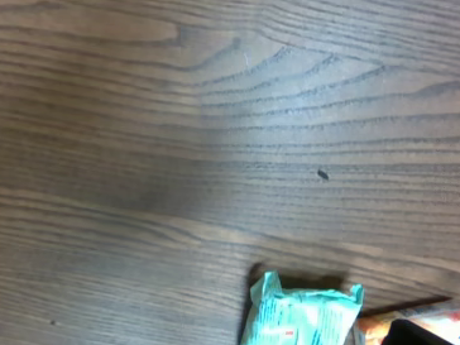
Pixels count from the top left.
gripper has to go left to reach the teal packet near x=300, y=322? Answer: No
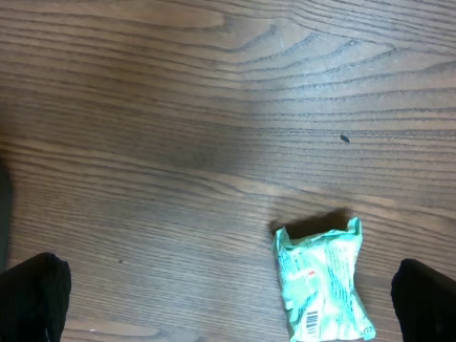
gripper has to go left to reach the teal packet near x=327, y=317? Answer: No
